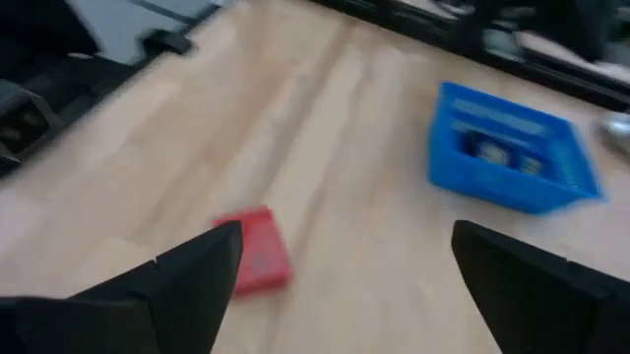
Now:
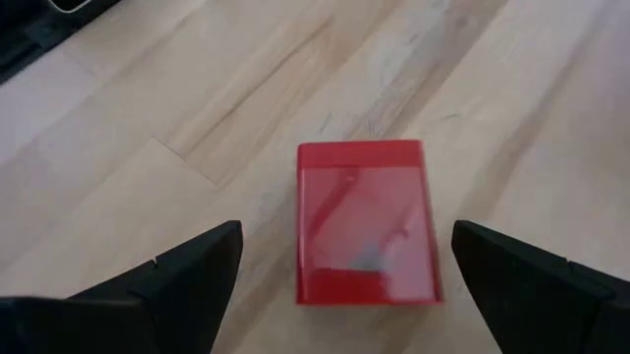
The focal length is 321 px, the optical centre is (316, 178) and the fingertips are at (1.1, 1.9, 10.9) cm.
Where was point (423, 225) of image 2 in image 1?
[278, 246]
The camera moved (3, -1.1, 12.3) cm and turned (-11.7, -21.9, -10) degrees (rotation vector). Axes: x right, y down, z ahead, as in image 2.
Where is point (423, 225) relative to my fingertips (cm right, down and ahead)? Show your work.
Match in image 1: (278, 246)
Lens distortion: small
Without the rotation = (278, 246) rotated by (11.7, 21.9, 10) degrees = (397, 183)
Shift in y = 183 - 225 = -42 px
Pixels from centre = 183 - 178 = 5 px
Depth = (focal length · move down - pixels from centre · move ahead) / shift = (321 · (-1.1) - 5 · 12.3) / (-42) = (-353.1 - 61.5) / (-42) = -414.6 / (-42) = 9.9 cm
Right of the camera = (x - centre x) · depth / focal length = (423 - 316) · 9.9 / 321 = 3.3 cm
Down from the camera = (y - centre y) · depth / focal length = (225 - 178) · 9.9 / 321 = 1.4 cm
Offset = (right, down, depth) - fingertips = (3.3, 1.4, 9.9) - (1.1, 1.9, 10.9) = (2.2, -0.5, -1.0) cm
Would closing now pinch that exact spot? maybe
